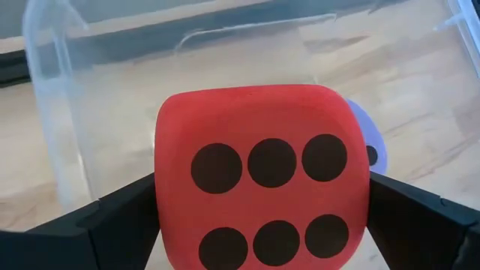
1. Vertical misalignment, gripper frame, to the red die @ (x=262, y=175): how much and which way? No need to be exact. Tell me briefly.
2cm up in the tool frame.
